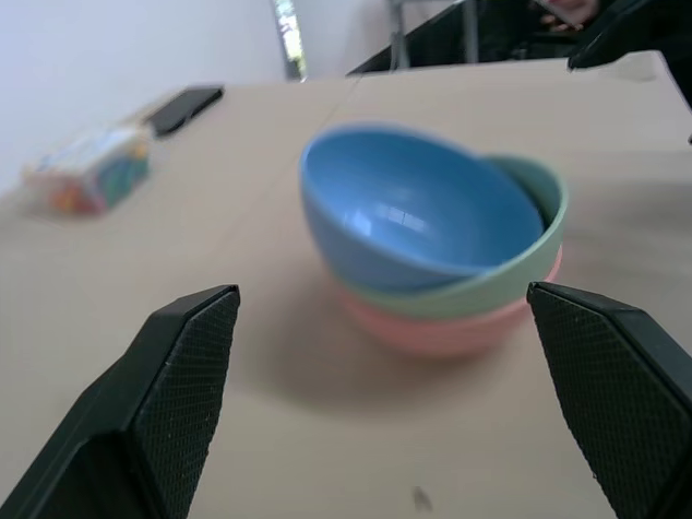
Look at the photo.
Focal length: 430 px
Quick one: the surface at (x=419, y=184) or the surface at (x=635, y=394), which is farther out from the camera?
the surface at (x=419, y=184)
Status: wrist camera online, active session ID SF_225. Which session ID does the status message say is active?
The active session ID is SF_225.
How far off is the surface at (x=360, y=236) from whoever took this picture in cm?
19.6 cm
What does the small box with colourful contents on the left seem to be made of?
Clear plastic
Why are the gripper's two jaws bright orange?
They aren't orange; they're black.
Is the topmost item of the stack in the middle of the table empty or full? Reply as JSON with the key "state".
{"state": "empty"}
Would the surface at (x=601, y=327) be farther from the viewpoint than the green bowl seen at (x=520, y=271)? (yes/no)
no
